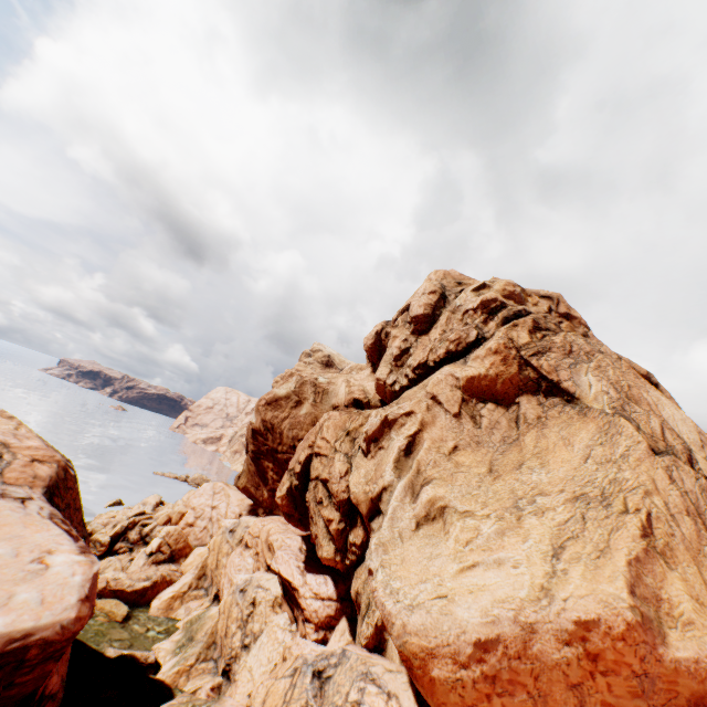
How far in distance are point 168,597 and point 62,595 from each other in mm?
26193

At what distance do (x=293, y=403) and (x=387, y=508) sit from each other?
66.0 ft

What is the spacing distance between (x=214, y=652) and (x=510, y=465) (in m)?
25.3

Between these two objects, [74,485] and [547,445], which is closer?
[547,445]

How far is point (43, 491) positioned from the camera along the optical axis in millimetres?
16891

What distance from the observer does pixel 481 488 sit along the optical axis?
15.2 meters

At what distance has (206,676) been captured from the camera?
24.3 m

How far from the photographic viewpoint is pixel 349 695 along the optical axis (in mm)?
12648

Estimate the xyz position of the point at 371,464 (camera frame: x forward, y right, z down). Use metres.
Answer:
(18.22, 0.94, 5.72)

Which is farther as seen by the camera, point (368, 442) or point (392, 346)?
point (392, 346)

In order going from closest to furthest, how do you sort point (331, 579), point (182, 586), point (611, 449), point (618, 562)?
point (618, 562) < point (611, 449) < point (331, 579) < point (182, 586)

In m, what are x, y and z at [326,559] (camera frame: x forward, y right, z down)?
(18.91, -1.45, 11.02)

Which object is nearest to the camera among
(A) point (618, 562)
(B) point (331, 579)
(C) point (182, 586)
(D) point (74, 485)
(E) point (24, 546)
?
(A) point (618, 562)

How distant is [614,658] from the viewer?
1041cm

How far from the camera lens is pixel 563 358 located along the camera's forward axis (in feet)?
68.5

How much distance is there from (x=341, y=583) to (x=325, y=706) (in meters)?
9.63

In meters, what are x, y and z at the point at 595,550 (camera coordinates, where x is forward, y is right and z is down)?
(12.21, 8.38, 6.81)

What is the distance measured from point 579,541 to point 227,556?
32755 millimetres

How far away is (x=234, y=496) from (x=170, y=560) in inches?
353

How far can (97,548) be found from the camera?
38.0 m

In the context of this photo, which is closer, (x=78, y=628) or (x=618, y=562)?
(x=618, y=562)

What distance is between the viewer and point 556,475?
15.5 meters

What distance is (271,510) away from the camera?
36188 mm
